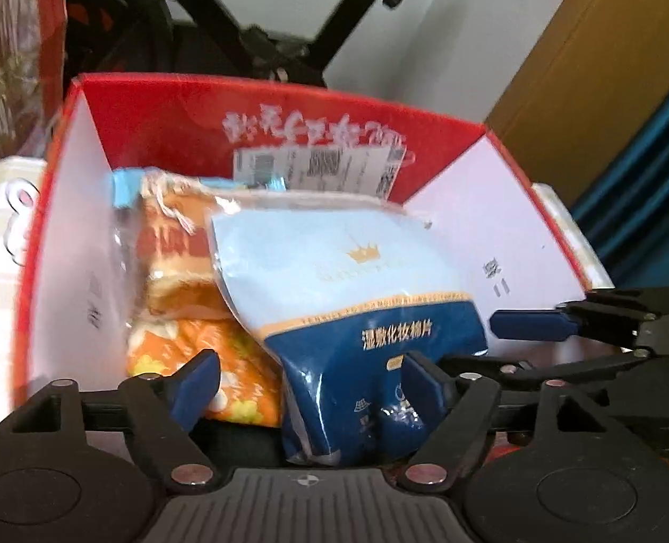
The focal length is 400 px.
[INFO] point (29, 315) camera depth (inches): 4
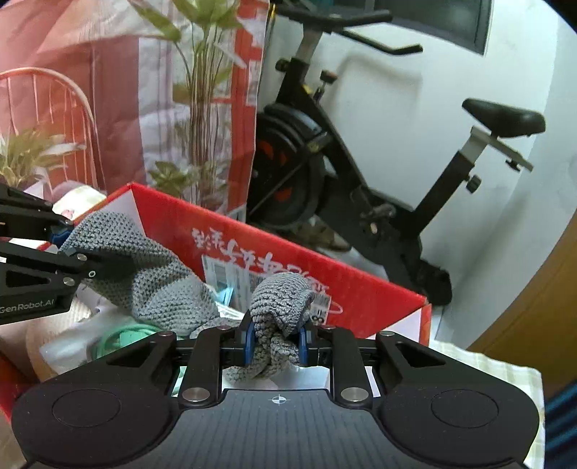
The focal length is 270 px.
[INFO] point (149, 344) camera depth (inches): 3
